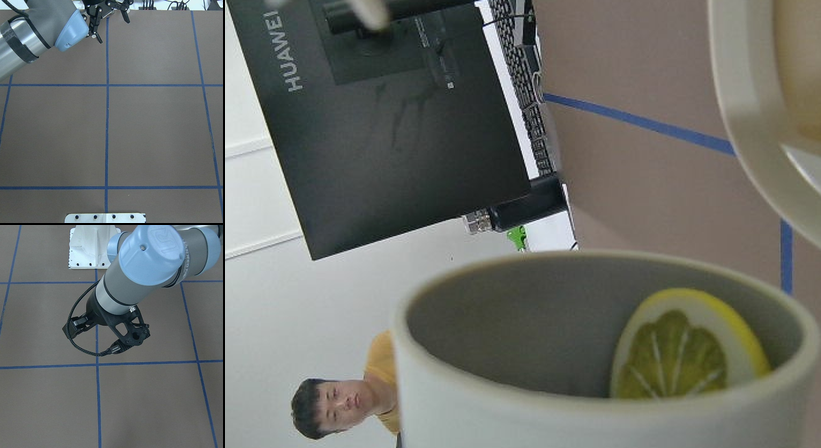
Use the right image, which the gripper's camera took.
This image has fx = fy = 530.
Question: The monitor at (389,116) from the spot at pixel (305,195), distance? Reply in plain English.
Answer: approx 152 mm

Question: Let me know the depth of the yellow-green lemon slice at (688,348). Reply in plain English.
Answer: 114 mm.

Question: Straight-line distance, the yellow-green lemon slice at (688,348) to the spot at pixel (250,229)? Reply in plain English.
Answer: It comes to 2671 mm.

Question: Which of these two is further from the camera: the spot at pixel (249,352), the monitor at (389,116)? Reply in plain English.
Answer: Probably the spot at pixel (249,352).

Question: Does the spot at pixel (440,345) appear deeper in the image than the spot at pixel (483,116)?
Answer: No.

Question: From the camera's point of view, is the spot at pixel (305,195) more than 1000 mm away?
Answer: No.

